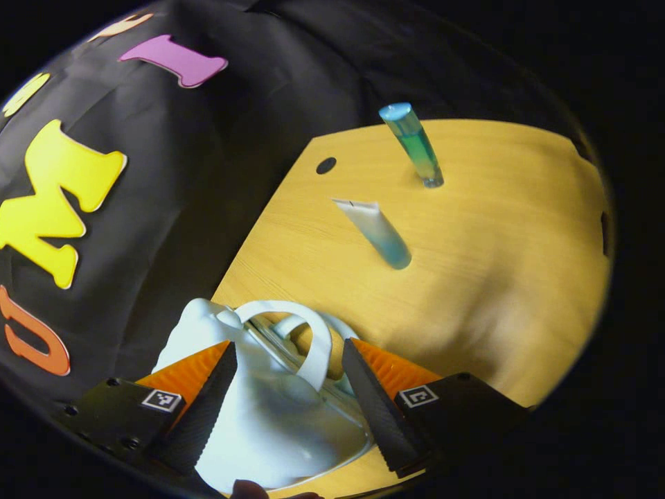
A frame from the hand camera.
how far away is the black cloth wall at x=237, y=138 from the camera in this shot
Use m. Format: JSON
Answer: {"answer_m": 0.396}
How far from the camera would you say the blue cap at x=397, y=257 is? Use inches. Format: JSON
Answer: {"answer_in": 9.1}
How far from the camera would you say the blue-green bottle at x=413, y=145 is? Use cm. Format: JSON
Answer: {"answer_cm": 21.9}
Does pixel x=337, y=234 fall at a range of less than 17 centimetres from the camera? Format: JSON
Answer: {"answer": false}
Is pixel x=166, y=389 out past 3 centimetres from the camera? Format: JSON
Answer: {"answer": true}
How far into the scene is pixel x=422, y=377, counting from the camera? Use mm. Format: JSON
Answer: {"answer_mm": 87}
